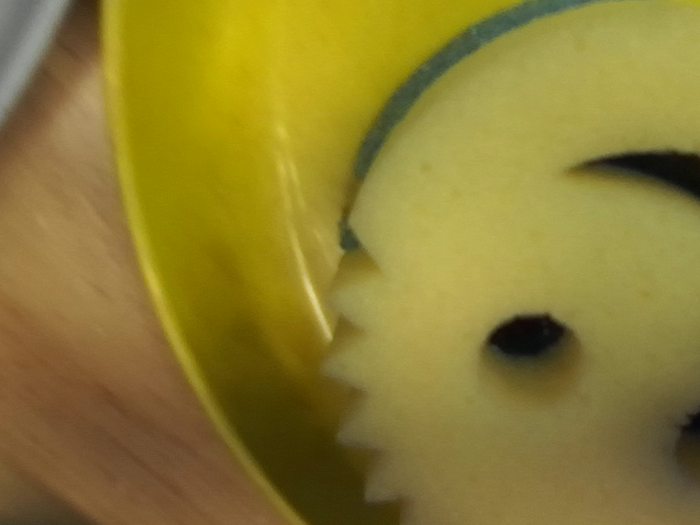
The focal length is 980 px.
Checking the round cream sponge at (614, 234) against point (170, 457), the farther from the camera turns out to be point (170, 457).
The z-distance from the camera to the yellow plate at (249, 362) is 7 inches.
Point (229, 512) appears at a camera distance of 8 inches.
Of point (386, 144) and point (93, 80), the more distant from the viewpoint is point (93, 80).
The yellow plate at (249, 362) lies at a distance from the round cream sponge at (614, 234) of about 3 inches.
